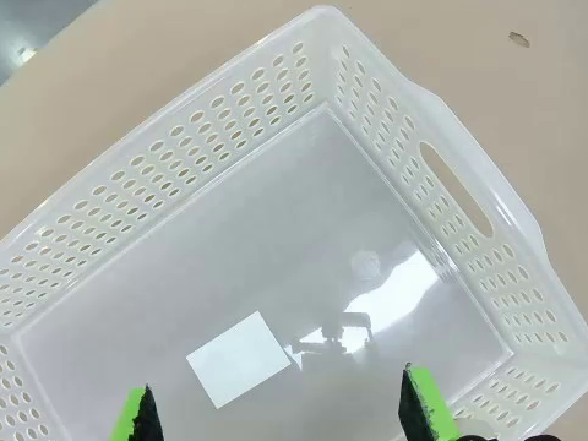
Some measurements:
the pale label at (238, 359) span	5.0 cm
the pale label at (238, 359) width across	3.5 cm
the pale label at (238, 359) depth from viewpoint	24.1 cm
